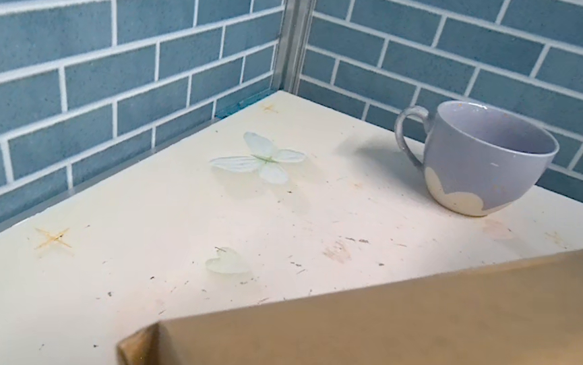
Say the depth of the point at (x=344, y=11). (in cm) 74.2 cm
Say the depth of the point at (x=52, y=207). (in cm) 37.0 cm
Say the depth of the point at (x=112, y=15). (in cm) 43.0 cm
